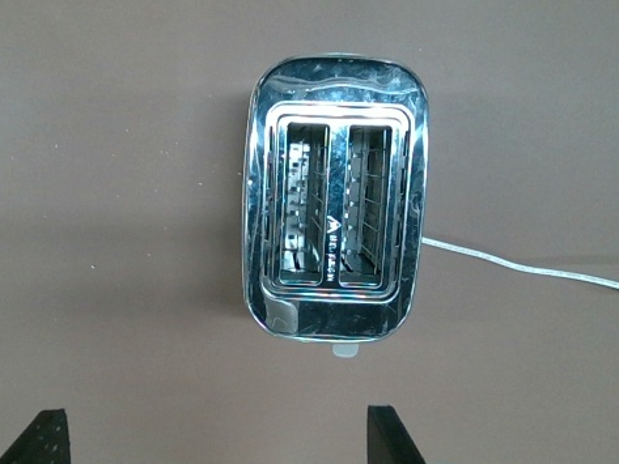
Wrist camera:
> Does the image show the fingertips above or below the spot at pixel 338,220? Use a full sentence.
The fingertips appear below the spot at pixel 338,220 in the image.
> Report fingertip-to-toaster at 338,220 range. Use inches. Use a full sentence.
Right now, the toaster at 338,220 is 11.7 in from the gripper tips.
